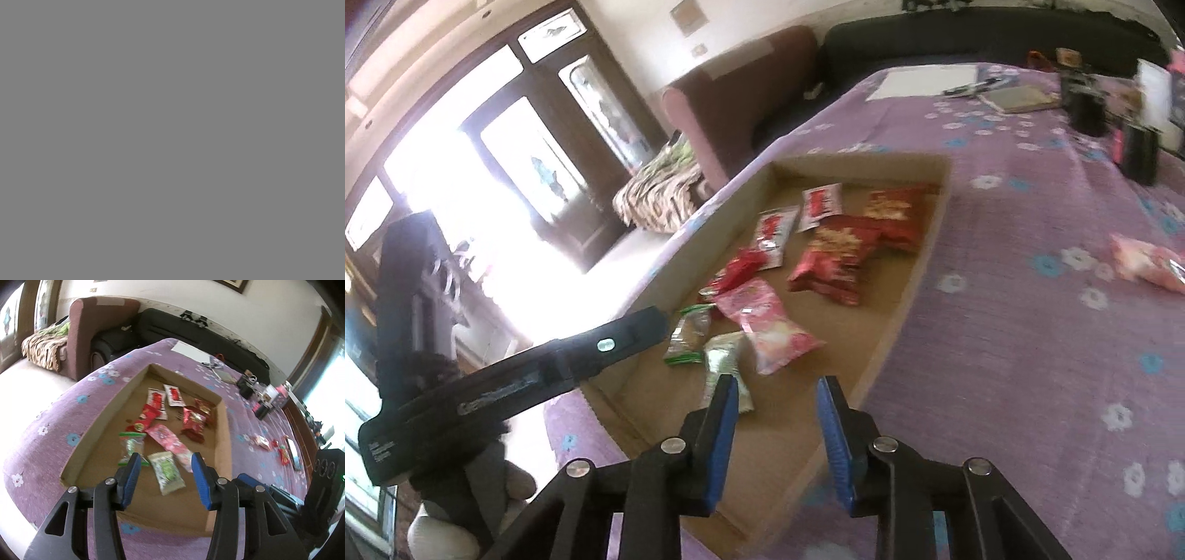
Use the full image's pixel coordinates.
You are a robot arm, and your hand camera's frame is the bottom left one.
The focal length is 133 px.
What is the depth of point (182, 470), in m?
0.192
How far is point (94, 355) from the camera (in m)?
1.089
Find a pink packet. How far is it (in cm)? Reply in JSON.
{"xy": [168, 439], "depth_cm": 19.7}
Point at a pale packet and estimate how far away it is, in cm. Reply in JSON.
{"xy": [167, 473], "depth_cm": 16.4}
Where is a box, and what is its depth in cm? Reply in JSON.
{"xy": [224, 439], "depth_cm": 23.5}
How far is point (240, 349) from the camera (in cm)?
124.1
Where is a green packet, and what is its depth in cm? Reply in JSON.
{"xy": [131, 448], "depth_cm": 17.0}
